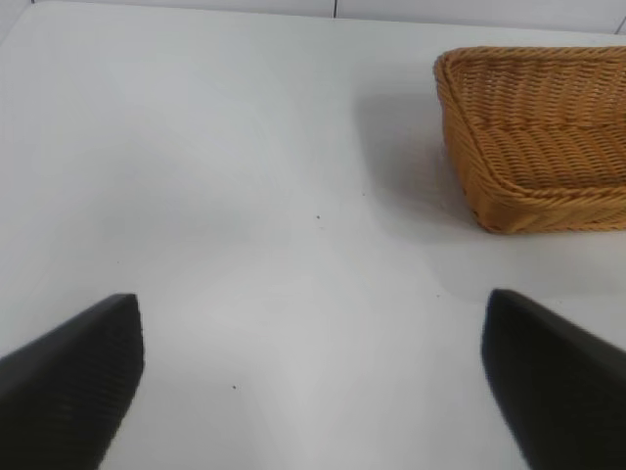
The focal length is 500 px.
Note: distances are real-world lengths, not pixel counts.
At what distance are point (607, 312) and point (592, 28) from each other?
0.45 meters

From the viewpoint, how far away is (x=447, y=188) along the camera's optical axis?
1.608ft

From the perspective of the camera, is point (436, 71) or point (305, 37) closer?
point (436, 71)

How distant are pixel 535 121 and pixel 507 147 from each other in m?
0.05

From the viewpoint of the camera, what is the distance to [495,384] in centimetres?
11.9

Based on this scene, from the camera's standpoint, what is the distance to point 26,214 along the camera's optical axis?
43.6cm

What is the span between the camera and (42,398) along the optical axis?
3.22 inches

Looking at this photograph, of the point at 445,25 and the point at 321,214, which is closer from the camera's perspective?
the point at 321,214

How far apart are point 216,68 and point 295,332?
1.098 feet

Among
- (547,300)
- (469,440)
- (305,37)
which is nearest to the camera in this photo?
(469,440)

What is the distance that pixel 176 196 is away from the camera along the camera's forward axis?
0.46 metres

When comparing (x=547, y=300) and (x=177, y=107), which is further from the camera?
(x=177, y=107)

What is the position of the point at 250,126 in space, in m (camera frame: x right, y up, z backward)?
(-0.071, 0.098, -0.523)

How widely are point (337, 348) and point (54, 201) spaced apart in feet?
0.91

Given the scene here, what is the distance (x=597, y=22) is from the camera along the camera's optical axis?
26.72 inches

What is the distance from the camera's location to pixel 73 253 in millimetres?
416

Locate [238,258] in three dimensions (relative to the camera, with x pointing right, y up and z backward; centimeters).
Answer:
(-6.8, -3.1, -42.5)

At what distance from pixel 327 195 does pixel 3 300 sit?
0.28 meters

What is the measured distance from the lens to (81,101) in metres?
0.53

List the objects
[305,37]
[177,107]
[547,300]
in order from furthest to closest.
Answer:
[305,37] > [177,107] > [547,300]

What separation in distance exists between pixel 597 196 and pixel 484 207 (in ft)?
0.27

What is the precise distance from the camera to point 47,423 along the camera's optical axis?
0.08 metres

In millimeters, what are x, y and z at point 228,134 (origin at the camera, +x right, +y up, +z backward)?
(-92, 88, -513)
